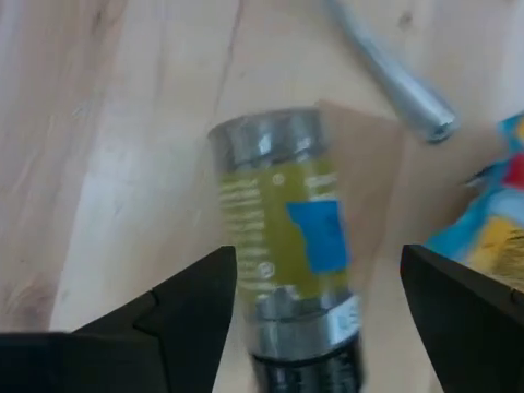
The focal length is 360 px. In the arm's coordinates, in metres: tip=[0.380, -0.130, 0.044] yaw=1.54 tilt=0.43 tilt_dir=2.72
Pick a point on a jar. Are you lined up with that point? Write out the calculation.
Jar: at (284, 236)
Where the gripper would land: (318, 258)
Offset right in the picture ≈ -0.012 m
Offset up in the picture ≈ 0.008 m
Picture right, in the arm's axes = (cos(yaw), sin(yaw)) = (cos(1.54), sin(1.54)) = (0.031, 1.000)
Picture up, in the arm's axes = (-sin(yaw), cos(yaw)) = (-1.000, 0.031)
Move = offset right × picture right + offset up × picture up = -0.012 × (0.031, 1.000) + 0.008 × (-1.000, 0.031) = (-0.008, -0.012) m
Target = tip + move = (0.380, -0.130) + (-0.008, -0.012) = (0.372, -0.142) m
Distance to move = √((-0.008)² + (-0.012)²) = 0.014 m
Lined up (within 0.02 m)? 0.014 < 0.02, so yes
